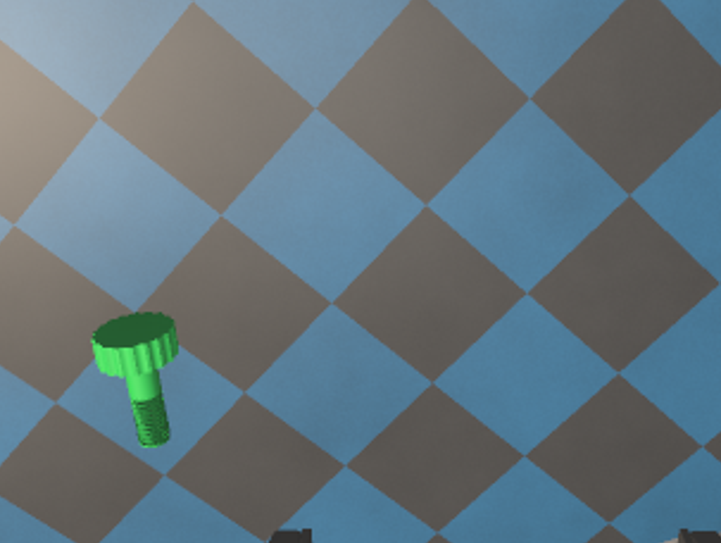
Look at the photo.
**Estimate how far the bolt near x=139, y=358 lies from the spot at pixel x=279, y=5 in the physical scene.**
Somewhere around 0.087 m.

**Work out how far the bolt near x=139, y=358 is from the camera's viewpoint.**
It's 0.189 m away.

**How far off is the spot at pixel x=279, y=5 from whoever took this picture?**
The camera is 0.174 m from the spot at pixel x=279, y=5.

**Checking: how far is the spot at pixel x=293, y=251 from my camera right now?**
Maybe 0.196 m.

